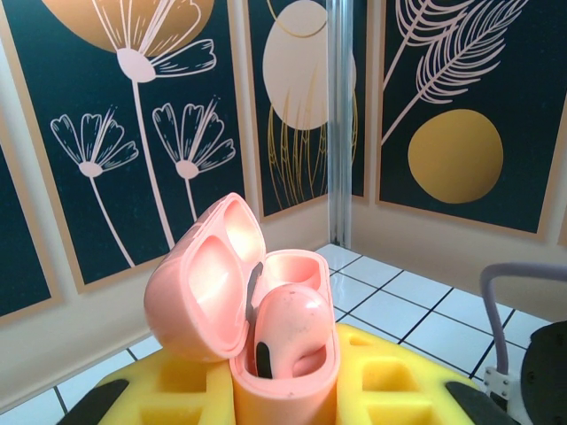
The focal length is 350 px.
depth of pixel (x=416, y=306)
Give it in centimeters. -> 60.2 centimeters
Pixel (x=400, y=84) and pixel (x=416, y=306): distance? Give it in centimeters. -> 43.0 centimeters
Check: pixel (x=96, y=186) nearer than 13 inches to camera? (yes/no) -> no
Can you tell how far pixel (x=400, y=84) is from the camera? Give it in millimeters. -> 696 millimeters
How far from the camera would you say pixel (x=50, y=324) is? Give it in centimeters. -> 49.0 centimeters
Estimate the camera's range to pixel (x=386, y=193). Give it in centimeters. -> 79.1 centimeters
